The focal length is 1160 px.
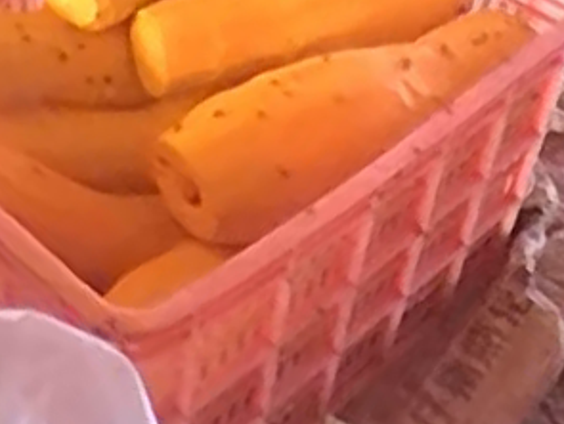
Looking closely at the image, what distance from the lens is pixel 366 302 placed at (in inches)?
36.46

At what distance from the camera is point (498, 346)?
2.994 ft

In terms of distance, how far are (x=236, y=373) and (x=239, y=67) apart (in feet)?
0.745

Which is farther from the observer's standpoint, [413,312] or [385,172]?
[413,312]

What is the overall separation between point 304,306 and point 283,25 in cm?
21.6

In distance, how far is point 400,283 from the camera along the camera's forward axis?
2.953ft

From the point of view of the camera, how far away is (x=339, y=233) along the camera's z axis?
748mm

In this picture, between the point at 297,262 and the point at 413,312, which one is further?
the point at 413,312

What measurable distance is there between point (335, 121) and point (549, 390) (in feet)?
1.088

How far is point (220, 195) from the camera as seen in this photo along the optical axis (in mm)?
772

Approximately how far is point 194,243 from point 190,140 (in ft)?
0.243

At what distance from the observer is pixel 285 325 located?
2.536ft

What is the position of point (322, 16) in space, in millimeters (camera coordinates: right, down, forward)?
(30, -145, 850)

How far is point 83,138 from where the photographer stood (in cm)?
87.2

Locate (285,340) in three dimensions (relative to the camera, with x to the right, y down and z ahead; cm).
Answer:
(0.2, 8.6, 78.3)

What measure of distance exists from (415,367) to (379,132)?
9.22 inches

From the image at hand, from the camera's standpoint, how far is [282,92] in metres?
0.779

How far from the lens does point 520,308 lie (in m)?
0.923

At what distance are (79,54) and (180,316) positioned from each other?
11.57 inches

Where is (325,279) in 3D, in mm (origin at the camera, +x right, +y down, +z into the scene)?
(29, 45, 774)
